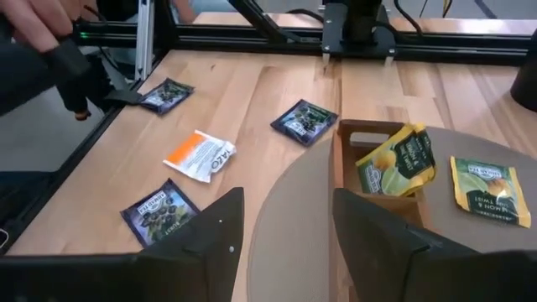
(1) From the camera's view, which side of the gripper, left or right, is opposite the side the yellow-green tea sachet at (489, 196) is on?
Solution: Left.
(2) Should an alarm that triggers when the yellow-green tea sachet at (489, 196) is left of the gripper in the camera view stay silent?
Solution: Yes.
